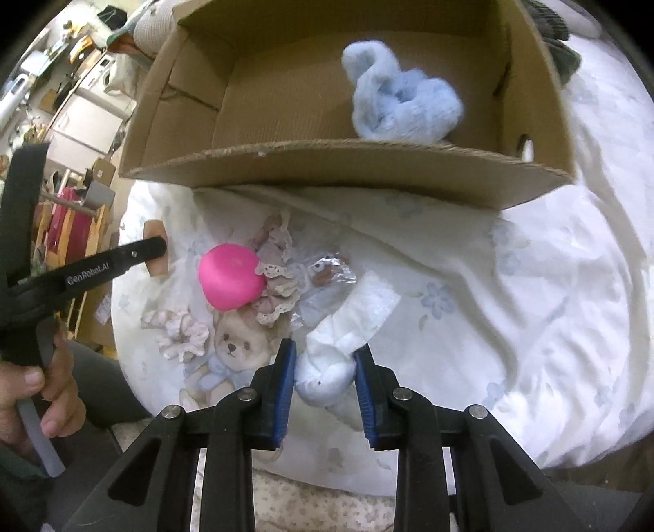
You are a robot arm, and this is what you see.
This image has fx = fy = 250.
Let me know the depth of point (353, 171). I need it in cm.
approx. 11.5 cm

Let me know the depth of point (126, 276). I need it in cm.
approx. 24.4 cm

Work out how far point (254, 106) is from the camera's viewpoint. I need it in cm.
approx. 19.7 cm

Is point (138, 449) more than 3 cm from where the picture was taken?
yes

I'd like to know the distance between point (128, 340) and point (138, 449). I need it in cm.
approx. 25.9 cm

What distance separates point (300, 331) from the camera? I need it in cm.
approx. 16.6 cm

Give me the depth of point (262, 333). I need it in cm.
approx. 17.4 cm

